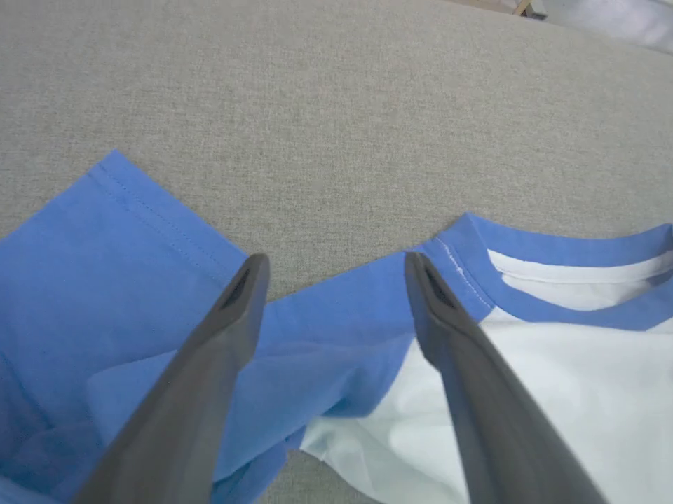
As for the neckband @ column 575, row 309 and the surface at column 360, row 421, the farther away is the neckband @ column 575, row 309.
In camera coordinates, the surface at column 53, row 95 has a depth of 179 mm.
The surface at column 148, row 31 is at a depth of 202 mm.
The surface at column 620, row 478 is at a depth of 177 mm.
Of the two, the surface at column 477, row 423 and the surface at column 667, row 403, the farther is the surface at column 667, row 403.
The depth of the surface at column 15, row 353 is 140 mm.
